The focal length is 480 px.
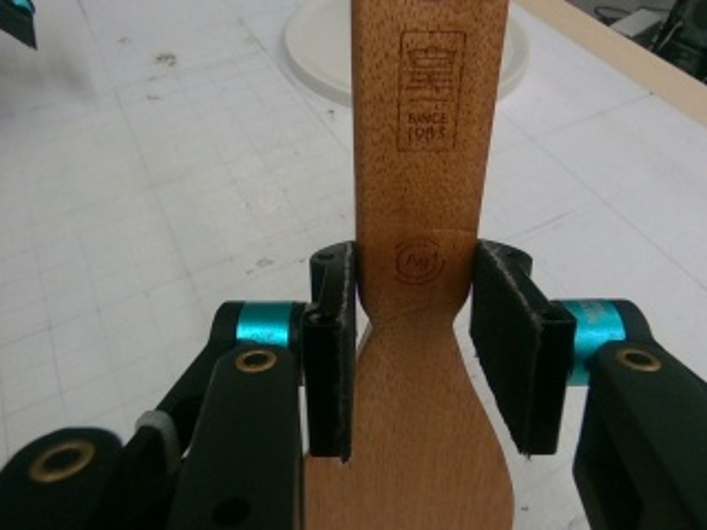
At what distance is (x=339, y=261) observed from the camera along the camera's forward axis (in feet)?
0.315

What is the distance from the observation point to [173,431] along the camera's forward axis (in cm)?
6.5

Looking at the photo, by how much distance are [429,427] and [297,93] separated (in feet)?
1.022

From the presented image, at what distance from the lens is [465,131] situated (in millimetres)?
89

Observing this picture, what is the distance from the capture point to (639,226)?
0.949 ft

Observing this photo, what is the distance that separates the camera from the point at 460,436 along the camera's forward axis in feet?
0.393

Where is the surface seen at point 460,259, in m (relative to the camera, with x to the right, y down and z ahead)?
(0.023, -0.001, 0.104)

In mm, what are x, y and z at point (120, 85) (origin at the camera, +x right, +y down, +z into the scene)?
(-181, -141, 377)

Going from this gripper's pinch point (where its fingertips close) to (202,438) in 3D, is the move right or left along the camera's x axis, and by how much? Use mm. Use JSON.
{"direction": "left", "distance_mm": 29}

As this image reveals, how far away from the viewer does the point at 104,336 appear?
242 millimetres

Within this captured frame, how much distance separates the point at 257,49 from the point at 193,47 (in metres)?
0.055

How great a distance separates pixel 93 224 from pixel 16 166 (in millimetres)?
84

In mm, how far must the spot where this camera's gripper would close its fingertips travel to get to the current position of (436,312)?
9

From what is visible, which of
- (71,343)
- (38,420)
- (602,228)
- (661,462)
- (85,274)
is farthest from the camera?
(602,228)

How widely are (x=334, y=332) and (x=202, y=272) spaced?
0.208 m

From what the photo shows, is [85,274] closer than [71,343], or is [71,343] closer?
[71,343]

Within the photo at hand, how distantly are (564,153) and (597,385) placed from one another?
0.304 metres

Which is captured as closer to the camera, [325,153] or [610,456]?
[610,456]

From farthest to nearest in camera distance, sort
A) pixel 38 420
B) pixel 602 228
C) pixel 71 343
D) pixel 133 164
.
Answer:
1. pixel 133 164
2. pixel 602 228
3. pixel 71 343
4. pixel 38 420

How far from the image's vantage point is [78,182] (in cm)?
31.0

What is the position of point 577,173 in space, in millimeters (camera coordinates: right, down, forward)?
(151, -62, 319)

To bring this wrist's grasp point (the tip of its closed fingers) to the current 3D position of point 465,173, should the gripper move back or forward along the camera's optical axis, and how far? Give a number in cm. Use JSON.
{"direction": "back", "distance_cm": 2.0}

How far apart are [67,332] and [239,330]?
0.207 metres

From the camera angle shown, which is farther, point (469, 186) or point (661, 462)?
point (469, 186)

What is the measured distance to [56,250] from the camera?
27.6cm

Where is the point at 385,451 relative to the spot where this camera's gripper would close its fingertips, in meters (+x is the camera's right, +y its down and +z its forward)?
(-0.004, 0.041, 0.009)

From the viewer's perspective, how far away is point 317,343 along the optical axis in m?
0.074
